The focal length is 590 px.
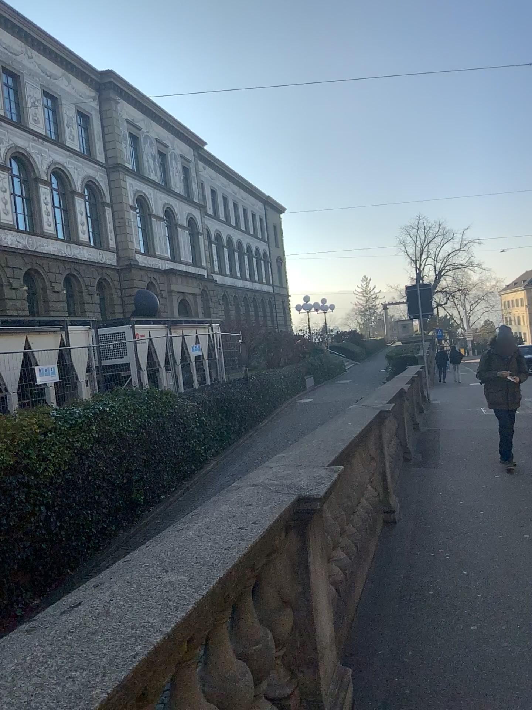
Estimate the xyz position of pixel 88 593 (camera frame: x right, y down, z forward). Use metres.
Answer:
(-0.39, 0.55, 1.31)

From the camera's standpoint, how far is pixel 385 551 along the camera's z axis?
15.1 ft

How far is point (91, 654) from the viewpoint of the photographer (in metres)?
1.04

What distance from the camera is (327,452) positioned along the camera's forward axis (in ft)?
10.5

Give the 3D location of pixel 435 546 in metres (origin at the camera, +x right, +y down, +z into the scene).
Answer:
(1.35, 1.58, 4.68)

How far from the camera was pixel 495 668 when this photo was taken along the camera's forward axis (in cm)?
287

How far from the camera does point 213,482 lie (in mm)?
2438

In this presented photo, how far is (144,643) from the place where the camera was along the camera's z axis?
3.58ft

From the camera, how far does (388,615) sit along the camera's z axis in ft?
11.3

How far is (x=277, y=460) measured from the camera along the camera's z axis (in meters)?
2.82

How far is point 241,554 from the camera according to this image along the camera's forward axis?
162cm

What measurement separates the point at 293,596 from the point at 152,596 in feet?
3.88

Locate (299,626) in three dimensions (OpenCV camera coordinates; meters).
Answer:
(0.13, 1.09, 2.30)

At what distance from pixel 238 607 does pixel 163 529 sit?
0.39m
